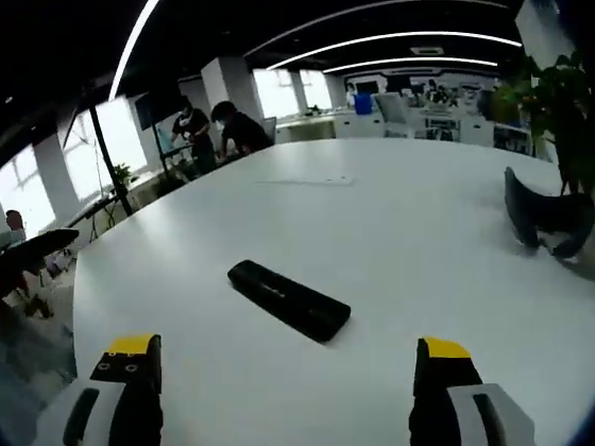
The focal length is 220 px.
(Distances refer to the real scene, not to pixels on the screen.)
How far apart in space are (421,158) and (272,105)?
4.823m

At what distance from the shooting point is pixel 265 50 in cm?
337.9

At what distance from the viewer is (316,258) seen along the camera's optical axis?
269 millimetres

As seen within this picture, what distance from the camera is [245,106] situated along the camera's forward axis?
3.406 m

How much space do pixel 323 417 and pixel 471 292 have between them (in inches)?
6.85

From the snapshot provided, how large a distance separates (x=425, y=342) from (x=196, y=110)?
282.7 centimetres

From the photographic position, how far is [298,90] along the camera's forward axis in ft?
16.632

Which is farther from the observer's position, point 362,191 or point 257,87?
point 257,87

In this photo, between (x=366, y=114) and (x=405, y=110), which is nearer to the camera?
(x=405, y=110)

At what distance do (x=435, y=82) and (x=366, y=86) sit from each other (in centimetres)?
172.1

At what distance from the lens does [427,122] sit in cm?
221.5

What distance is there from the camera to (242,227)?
38.2 centimetres

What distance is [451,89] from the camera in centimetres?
355.9

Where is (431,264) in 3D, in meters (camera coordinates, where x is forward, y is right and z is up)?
(0.211, 0.148, -0.045)

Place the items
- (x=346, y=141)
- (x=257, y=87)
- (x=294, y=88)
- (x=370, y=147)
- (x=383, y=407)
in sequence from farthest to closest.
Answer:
(x=294, y=88), (x=257, y=87), (x=346, y=141), (x=370, y=147), (x=383, y=407)

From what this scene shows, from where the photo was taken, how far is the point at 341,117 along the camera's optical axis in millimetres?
2444

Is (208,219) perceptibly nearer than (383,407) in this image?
No

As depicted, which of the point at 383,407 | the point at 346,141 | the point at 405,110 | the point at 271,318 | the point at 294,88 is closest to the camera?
the point at 383,407

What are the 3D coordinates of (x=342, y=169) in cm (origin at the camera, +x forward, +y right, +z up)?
(57.1, 11.9, 14.1)

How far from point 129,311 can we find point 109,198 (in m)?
0.763

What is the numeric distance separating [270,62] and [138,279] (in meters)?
5.265

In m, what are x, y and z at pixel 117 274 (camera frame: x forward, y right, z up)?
(0.324, -0.350, -0.099)

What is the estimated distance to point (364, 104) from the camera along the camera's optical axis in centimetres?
280.7
